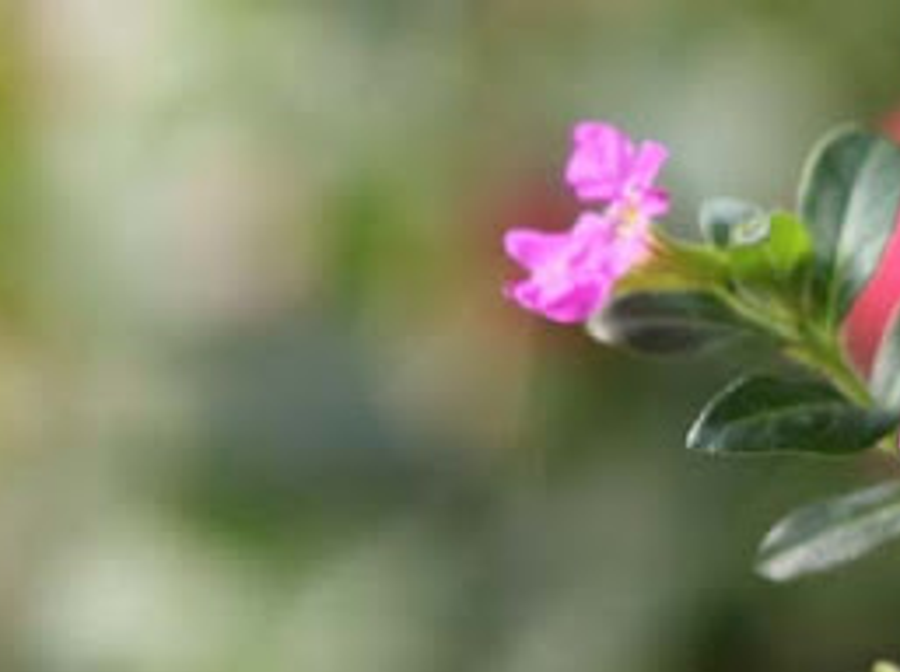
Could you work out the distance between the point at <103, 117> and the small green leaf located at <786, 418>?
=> A straight line from the point at <103, 117> to the small green leaf located at <786, 418> would be 25.5 inches long.
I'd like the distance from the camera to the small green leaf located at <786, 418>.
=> Judging by eye, the small green leaf located at <786, 418> is 12.1 inches from the camera.
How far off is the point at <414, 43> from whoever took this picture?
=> Relative to the camera, the point at <414, 43> sits at a depth of 36.6 inches.
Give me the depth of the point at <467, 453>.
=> In this image, the depth of the point at <467, 453> is roughly 36.3 inches.
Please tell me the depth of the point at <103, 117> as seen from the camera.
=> In camera coordinates, the point at <103, 117> has a depth of 37.1 inches.
